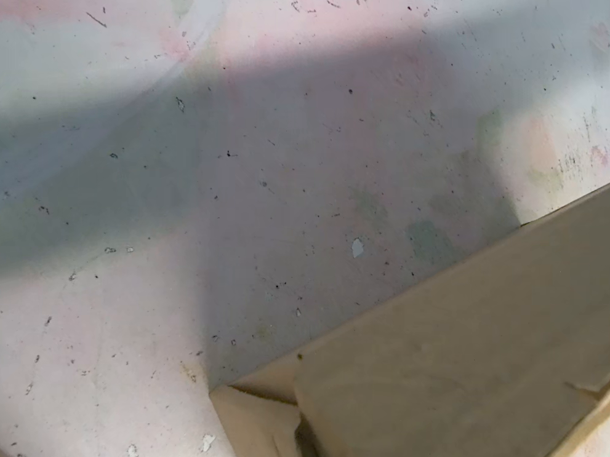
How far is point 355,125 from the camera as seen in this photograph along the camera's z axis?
0.307 metres

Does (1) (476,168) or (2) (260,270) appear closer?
(2) (260,270)

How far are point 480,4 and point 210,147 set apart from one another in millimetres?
284

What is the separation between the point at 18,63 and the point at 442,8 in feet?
0.997

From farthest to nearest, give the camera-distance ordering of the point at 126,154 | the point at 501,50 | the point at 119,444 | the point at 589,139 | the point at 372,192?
the point at 589,139 → the point at 501,50 → the point at 372,192 → the point at 126,154 → the point at 119,444

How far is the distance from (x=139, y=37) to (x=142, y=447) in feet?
0.704

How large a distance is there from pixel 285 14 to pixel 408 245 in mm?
173

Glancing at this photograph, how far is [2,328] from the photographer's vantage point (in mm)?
215

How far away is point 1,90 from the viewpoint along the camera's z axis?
0.237 m

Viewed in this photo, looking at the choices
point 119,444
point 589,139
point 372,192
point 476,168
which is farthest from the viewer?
point 589,139

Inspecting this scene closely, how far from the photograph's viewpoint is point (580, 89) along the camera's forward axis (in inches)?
16.47

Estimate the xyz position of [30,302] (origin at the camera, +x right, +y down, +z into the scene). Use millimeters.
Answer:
(-133, 36, 221)

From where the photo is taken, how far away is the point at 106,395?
0.223 m

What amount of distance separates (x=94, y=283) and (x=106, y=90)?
100 mm

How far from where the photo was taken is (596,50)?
17.38 inches

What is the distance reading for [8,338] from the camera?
0.705ft

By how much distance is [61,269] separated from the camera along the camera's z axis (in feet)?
0.749

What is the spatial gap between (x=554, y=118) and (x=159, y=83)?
1.169ft

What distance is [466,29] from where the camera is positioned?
36.8 cm

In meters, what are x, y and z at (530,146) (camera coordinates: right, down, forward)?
(0.214, -0.070, 0.374)

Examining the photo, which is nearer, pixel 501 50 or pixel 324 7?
pixel 324 7

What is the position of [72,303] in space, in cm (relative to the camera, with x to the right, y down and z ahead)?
(-11.6, 3.7, 22.7)

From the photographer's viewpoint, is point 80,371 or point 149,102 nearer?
point 80,371
